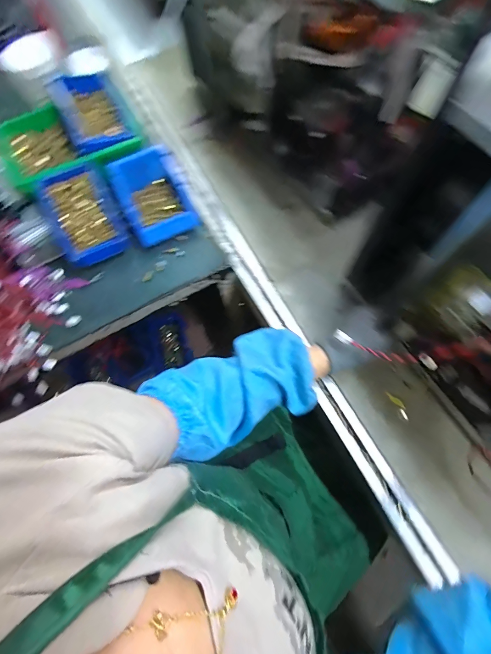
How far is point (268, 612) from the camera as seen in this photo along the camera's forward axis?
0.726 feet

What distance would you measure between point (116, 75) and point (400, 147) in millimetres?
681

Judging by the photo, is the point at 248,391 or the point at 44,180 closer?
the point at 248,391

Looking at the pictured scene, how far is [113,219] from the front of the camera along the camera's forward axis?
525 millimetres

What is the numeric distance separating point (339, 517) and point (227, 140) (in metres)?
0.773

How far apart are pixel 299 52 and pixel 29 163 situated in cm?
53.1

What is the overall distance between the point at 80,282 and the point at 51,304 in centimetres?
6.0

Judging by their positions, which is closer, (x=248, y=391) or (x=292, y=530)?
(x=248, y=391)

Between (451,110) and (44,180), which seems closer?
(451,110)

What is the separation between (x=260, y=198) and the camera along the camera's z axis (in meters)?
0.615

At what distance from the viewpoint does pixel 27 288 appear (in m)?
0.528

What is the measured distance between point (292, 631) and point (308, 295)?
436 mm

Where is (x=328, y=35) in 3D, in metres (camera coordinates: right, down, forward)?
(0.115, -0.404, 0.419)

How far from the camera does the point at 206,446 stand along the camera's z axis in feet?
1.094

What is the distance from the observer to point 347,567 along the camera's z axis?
47.6 centimetres

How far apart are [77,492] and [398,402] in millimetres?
394

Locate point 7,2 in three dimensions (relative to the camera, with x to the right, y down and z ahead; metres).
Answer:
(-0.634, -0.863, 0.804)

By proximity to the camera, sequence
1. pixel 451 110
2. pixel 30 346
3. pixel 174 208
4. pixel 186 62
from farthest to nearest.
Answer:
pixel 186 62 → pixel 174 208 → pixel 30 346 → pixel 451 110

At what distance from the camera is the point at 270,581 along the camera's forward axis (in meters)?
0.237

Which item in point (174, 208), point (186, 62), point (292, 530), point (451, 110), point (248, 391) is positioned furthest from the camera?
point (186, 62)

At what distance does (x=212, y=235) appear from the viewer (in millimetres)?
576

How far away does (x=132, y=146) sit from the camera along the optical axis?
55.4cm

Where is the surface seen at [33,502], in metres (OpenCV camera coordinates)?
(-0.120, 0.100, 0.172)
